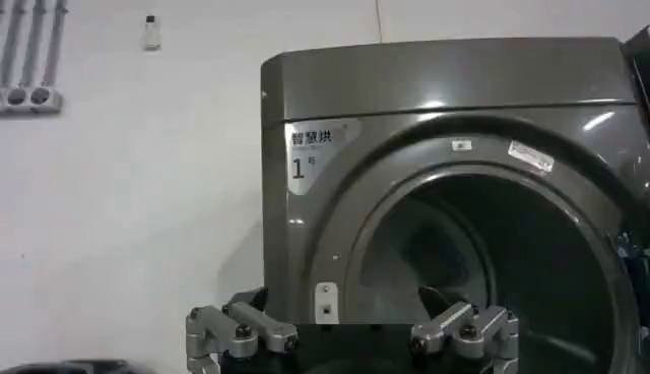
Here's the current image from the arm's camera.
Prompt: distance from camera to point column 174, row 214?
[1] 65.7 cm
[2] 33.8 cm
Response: 2

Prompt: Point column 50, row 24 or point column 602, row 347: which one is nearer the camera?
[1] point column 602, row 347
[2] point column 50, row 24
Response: 1

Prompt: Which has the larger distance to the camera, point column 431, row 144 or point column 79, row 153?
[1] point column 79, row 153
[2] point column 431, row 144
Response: 1

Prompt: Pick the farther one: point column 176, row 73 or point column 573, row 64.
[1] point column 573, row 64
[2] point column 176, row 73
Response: 2

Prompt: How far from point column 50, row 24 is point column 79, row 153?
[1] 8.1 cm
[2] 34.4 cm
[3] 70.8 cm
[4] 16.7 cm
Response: 4

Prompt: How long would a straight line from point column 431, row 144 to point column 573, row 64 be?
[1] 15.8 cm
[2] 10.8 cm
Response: 2

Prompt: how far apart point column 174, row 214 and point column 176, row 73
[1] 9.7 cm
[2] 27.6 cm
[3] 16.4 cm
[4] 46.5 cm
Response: 3

